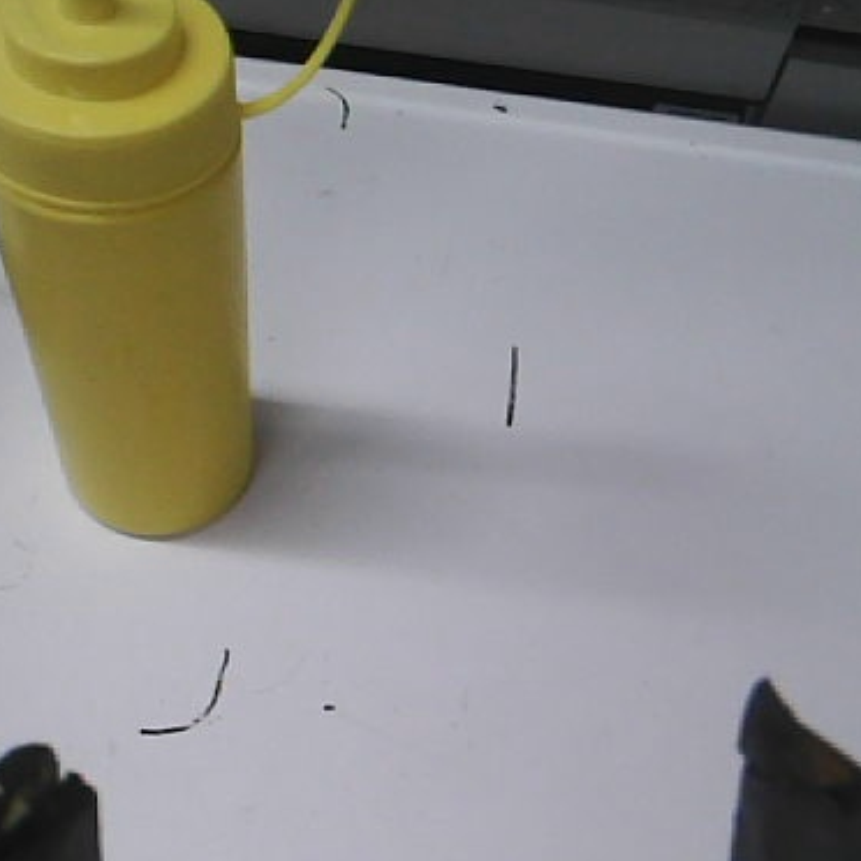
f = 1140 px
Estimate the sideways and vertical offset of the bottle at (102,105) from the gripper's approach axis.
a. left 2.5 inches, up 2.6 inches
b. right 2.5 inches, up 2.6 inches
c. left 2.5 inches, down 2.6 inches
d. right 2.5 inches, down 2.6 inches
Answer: a. left 2.5 inches, up 2.6 inches
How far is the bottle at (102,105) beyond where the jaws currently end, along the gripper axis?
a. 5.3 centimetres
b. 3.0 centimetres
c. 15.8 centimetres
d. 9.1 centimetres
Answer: c. 15.8 centimetres
